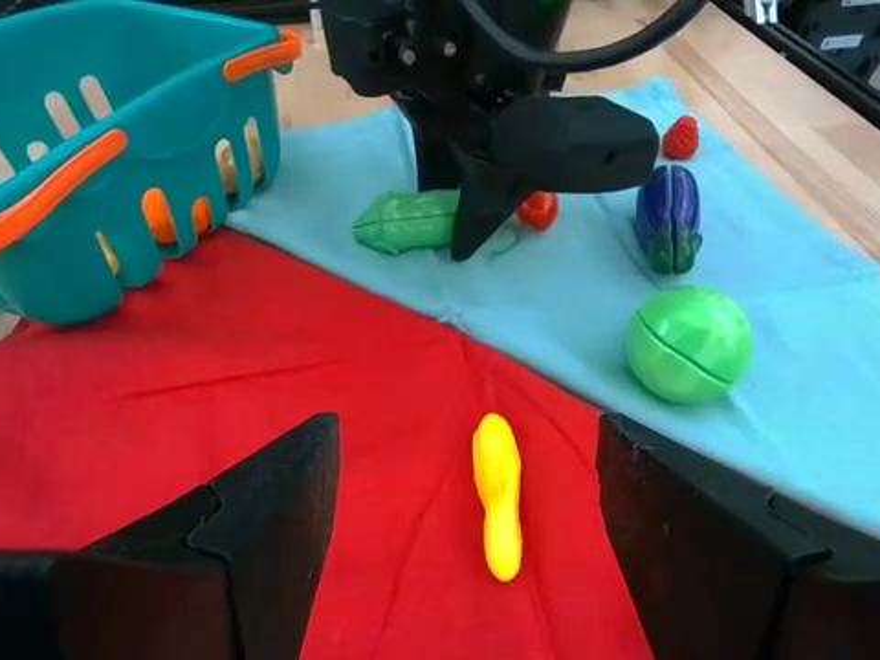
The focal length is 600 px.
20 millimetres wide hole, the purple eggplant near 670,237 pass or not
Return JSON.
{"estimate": false}
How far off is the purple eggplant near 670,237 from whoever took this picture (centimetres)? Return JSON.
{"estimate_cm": 30.5}
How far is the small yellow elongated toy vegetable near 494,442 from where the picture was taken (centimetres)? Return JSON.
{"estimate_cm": 22.8}
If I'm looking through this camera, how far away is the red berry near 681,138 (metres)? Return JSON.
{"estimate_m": 0.387}
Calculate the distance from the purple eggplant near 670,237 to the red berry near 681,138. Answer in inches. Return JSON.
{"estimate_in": 4.8}
